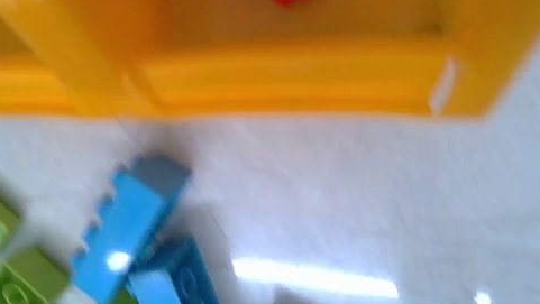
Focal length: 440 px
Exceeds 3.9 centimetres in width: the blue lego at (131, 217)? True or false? false
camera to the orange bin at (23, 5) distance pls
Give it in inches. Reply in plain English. Measured from the camera, the orange bin at (23, 5) is 4.2 inches away.
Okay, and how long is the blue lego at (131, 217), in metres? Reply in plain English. The estimated length of the blue lego at (131, 217) is 0.068 metres.
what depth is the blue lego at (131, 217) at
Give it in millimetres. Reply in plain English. Seen from the camera, the blue lego at (131, 217) lies at a depth of 174 millimetres.
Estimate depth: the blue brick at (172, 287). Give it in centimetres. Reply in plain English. The range from the camera to the blue brick at (172, 287) is 17.9 centimetres.
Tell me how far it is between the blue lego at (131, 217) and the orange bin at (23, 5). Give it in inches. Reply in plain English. The direct distance between the blue lego at (131, 217) and the orange bin at (23, 5) works out to 3.5 inches.
